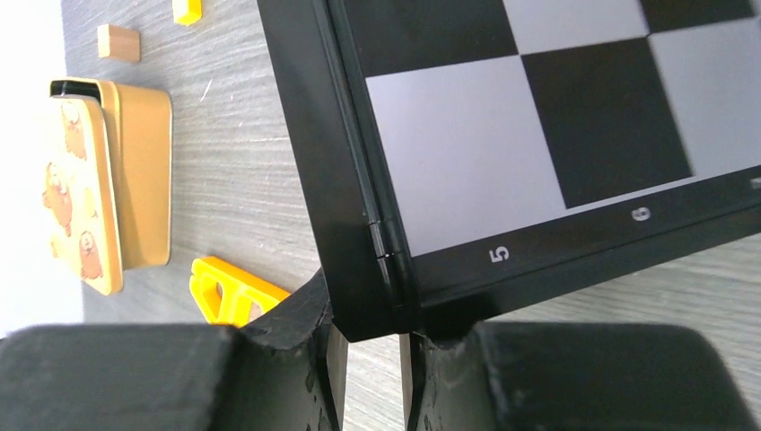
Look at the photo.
[request] Swinging the camera left or right: which one points it more at the yellow block at x=249, y=296?
[reply] left
[request] Could the gripper sweep through the whole left half of the photo and hit the yellow block at x=249, y=296?
[reply] yes
[request] Which side of centre would the gold tin at x=107, y=195 appear on in a copy of this photo wrongly mirrored left-to-right once, right or left?
[reply] right
